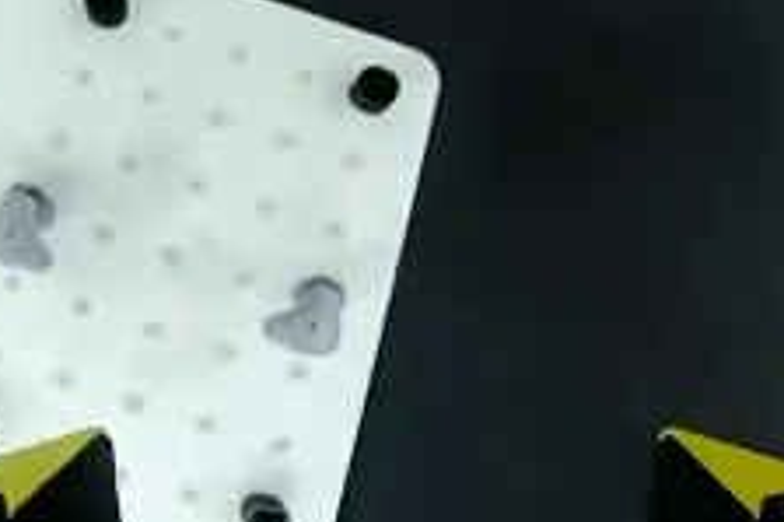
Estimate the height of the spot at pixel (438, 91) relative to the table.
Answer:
0.0 centimeters
